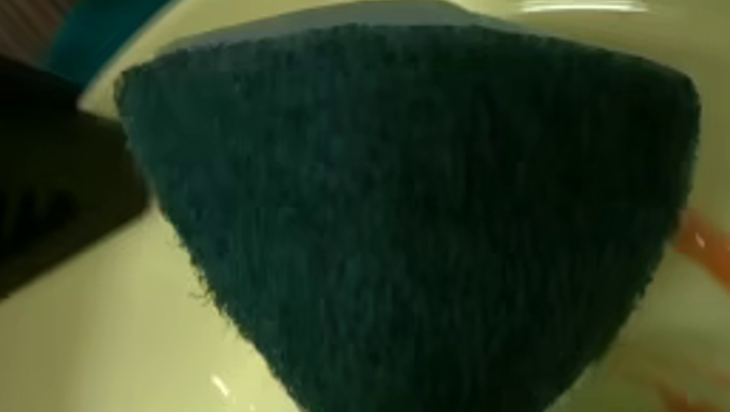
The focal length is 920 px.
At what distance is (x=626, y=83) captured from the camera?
7.2 cm

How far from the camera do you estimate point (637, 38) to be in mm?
128

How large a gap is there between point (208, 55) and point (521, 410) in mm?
39

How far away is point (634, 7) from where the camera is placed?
0.416 ft

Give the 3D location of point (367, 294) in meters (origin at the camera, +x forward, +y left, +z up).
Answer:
(0.072, 0.000, -0.007)

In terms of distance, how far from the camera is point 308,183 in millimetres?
72

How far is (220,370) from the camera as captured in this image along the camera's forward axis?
6.48 inches

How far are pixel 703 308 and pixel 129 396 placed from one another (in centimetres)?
10.0

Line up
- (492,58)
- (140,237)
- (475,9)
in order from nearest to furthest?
(492,58) < (475,9) < (140,237)

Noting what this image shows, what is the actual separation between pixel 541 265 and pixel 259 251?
2.2 centimetres

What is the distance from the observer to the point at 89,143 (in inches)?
5.21

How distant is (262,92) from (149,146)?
0.015 m

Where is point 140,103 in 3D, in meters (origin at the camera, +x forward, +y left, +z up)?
(0.082, 0.020, 0.009)

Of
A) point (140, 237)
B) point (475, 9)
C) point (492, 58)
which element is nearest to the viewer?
point (492, 58)

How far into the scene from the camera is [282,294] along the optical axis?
0.074 m

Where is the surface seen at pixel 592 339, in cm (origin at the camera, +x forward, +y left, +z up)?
(7.6, -1.9, -1.1)

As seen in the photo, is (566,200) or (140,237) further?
(140,237)

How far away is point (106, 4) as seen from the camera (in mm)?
177

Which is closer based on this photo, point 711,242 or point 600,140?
point 600,140

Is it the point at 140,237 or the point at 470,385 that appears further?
the point at 140,237

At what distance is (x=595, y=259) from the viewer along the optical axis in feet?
0.240

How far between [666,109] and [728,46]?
5.8 centimetres
